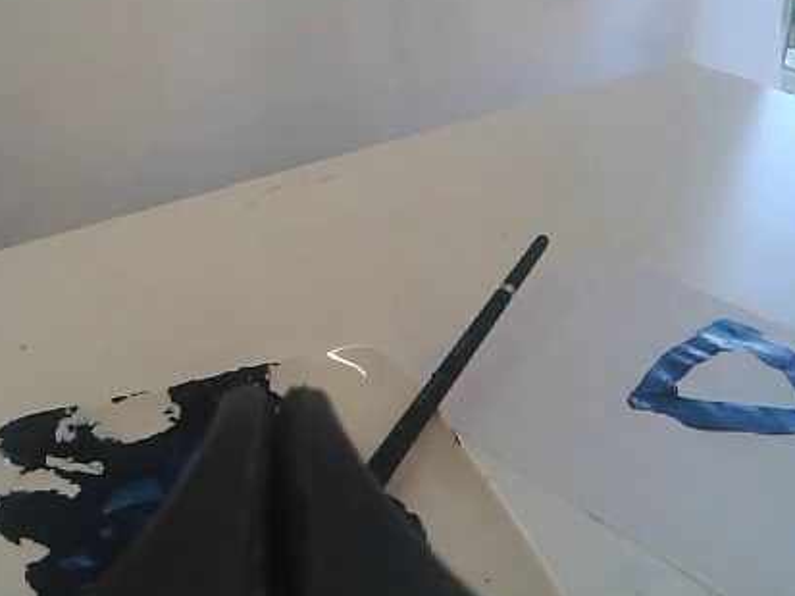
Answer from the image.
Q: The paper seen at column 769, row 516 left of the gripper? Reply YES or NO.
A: NO.
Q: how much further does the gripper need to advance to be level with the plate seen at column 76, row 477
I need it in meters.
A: Approx. 0.293 meters.
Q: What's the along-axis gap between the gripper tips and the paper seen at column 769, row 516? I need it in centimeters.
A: 24.4 centimeters forward.
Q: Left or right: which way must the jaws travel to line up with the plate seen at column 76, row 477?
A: Left.
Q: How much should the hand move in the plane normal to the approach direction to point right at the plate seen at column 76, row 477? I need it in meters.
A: 0.095 meters left, then 0.220 meters down.
